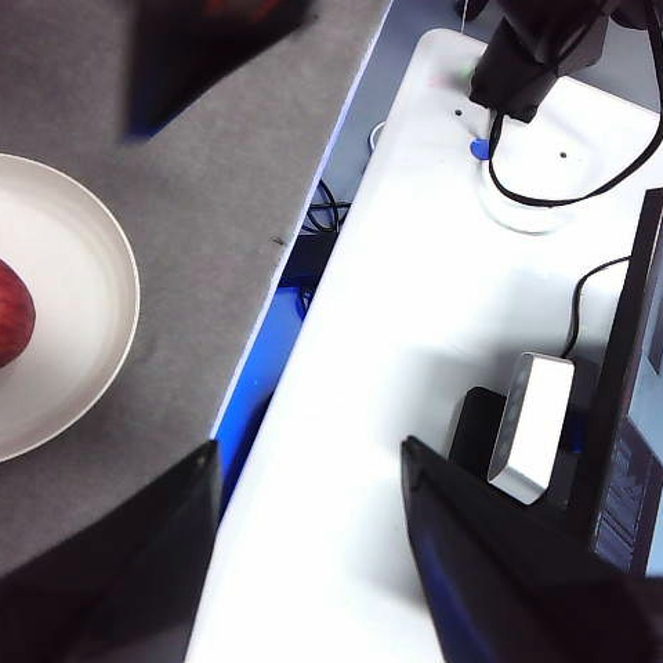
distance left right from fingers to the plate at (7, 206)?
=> left: 0.197 metres
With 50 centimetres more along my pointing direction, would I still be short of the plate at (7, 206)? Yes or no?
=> no
